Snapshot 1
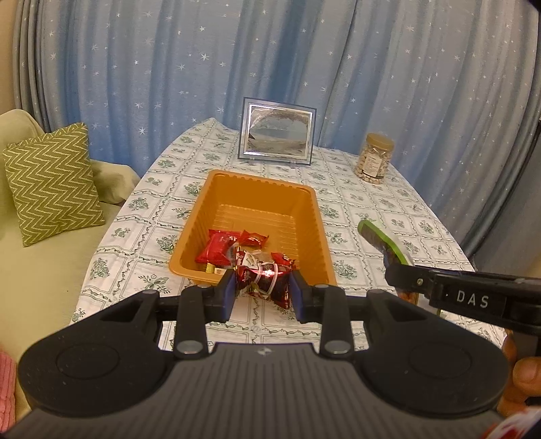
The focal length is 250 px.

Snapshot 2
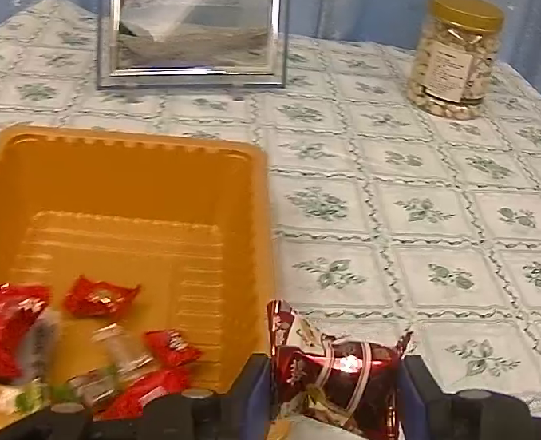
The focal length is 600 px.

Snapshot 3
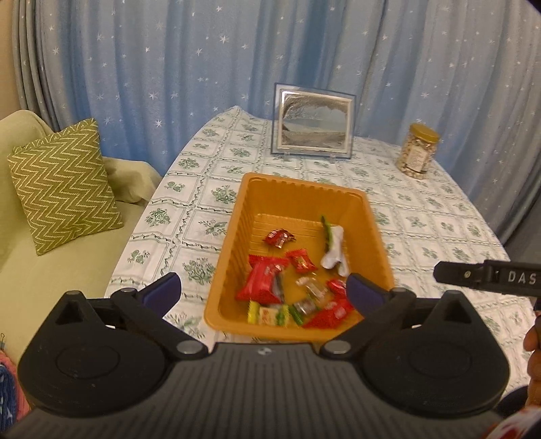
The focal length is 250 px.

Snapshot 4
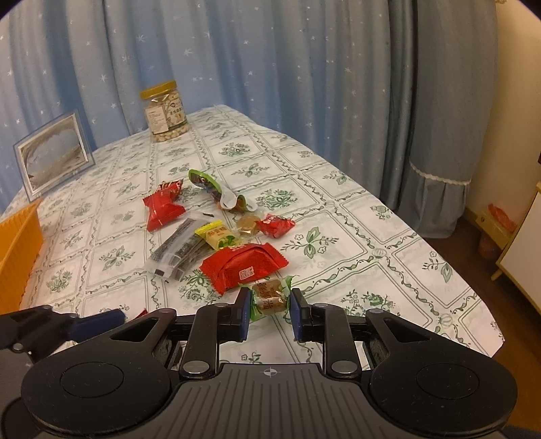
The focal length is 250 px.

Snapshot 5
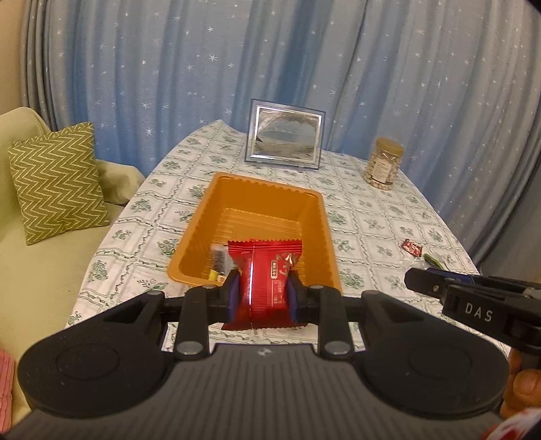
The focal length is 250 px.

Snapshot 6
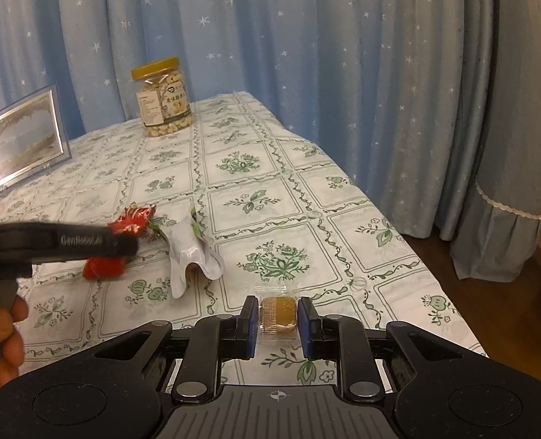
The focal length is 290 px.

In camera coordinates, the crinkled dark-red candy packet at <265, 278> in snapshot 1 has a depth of 147 mm.
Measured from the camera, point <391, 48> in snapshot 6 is 810 mm away.
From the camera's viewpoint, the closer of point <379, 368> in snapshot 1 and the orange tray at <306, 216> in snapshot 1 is point <379, 368> in snapshot 1.
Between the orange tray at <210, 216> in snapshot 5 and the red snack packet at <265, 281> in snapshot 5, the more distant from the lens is the orange tray.
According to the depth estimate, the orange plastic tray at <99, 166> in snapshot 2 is 458 mm from the camera.
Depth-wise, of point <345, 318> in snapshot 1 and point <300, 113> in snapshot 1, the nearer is point <345, 318> in snapshot 1.
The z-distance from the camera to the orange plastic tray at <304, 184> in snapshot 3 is 413 mm.
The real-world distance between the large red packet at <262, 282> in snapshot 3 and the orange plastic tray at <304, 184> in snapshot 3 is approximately 199 mm.
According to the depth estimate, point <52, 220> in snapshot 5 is 682 mm from the camera.
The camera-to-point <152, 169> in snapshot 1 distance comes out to 574 mm.
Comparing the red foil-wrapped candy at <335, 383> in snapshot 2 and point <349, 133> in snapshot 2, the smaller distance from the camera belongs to the red foil-wrapped candy at <335, 383> in snapshot 2.
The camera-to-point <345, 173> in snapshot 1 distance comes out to 766 mm.
